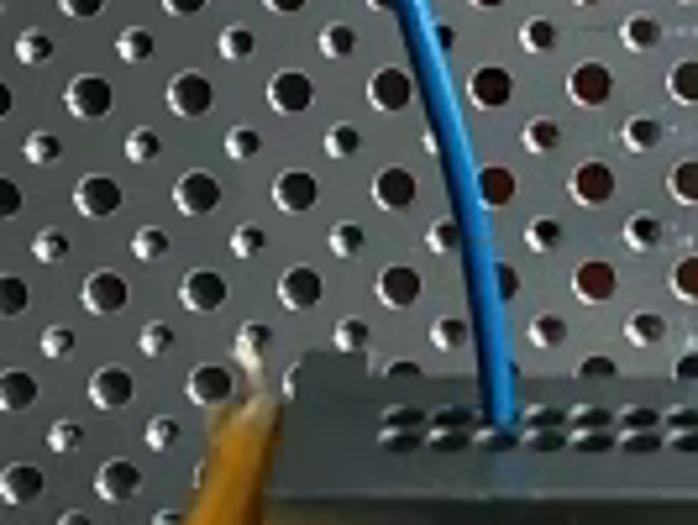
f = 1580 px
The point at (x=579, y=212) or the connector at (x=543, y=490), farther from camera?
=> point at (x=579, y=212)
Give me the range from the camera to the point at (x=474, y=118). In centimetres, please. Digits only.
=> 31.4
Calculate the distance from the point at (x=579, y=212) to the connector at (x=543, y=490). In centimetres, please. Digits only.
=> 20.5
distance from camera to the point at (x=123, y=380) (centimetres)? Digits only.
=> 33.8
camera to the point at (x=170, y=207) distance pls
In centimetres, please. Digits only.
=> 32.5
